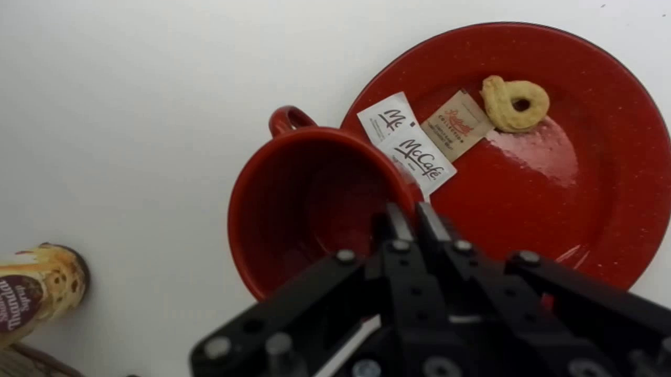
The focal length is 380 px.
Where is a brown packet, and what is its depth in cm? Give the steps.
Position in the image: (455, 127)
Edges: (435, 144), (479, 107)
Apparent size = sqrt((479 - 435)^2 + (144 - 107)^2) = 57 px
True size ≈ 4.6 cm
Depth = focal length * true size / apparent size = 380 * 4.6 / 57 = 30.7 cm
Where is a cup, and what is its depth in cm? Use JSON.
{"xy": [317, 181], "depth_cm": 24.5}
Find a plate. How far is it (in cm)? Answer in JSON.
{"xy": [558, 190], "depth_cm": 31.8}
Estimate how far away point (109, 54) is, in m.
0.37
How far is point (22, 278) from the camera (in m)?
0.34
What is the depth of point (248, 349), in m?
0.08
